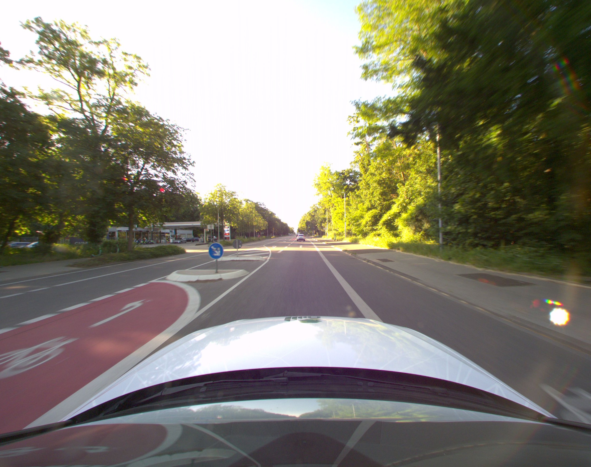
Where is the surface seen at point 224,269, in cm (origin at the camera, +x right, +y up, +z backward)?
(-293, -143, -865)

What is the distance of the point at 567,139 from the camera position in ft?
10.4

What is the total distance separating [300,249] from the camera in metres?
22.0

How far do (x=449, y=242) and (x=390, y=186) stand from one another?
1807cm

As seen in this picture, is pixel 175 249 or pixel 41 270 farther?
pixel 175 249

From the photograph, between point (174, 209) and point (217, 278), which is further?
point (174, 209)

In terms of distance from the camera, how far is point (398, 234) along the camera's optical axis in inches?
827

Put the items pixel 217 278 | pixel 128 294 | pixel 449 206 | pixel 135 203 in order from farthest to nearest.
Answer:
pixel 135 203, pixel 449 206, pixel 217 278, pixel 128 294

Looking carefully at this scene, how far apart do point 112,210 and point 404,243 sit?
19.6m

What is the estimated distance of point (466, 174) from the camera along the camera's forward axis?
904 cm

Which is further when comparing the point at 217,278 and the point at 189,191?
the point at 189,191

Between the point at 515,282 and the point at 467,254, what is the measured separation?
11.8 ft

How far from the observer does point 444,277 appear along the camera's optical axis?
22.8 feet

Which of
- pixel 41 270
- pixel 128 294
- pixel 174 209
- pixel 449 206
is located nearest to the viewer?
pixel 128 294

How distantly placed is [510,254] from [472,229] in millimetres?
1685

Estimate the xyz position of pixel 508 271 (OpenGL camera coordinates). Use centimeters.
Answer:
(666, -125, -704)

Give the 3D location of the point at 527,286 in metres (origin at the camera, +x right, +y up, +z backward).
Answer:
(5.62, -1.32, -5.45)

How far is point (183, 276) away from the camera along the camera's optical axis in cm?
749

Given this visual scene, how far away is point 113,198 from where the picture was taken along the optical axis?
13.6 m

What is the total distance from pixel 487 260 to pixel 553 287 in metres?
3.20

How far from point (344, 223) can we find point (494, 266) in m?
33.9

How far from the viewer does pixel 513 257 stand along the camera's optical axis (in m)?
7.88

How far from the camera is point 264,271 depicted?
30.0 ft
